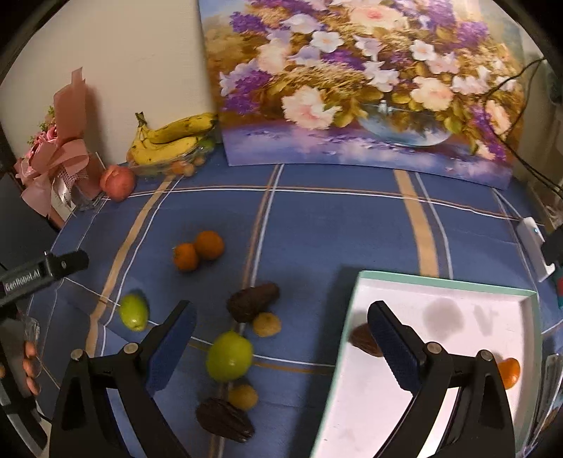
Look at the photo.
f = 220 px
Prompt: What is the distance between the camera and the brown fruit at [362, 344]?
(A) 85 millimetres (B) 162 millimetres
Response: B

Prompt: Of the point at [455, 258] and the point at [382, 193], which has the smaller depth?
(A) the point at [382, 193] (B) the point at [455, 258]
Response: B

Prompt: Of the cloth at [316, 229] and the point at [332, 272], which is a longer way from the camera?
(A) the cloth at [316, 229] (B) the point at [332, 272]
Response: A

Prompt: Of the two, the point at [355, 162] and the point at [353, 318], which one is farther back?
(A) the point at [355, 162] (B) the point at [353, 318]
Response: A

